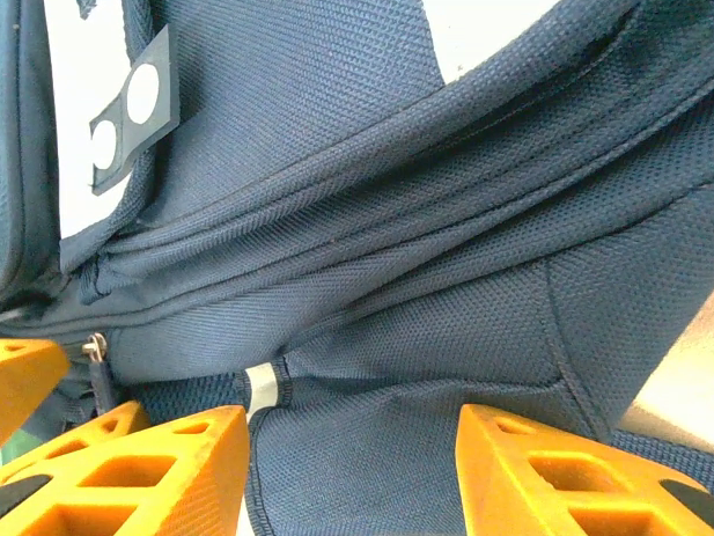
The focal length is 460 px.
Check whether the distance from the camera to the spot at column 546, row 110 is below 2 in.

no

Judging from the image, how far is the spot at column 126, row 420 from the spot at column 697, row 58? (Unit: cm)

~16.3 cm

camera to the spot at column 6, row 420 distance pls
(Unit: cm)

Maybe 16.1 cm.

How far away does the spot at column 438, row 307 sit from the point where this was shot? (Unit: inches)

That's 3.6 in.

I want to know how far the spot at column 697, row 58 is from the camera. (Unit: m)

Maybe 0.063 m.

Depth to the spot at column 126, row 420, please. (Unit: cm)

It's 14.2 cm away.

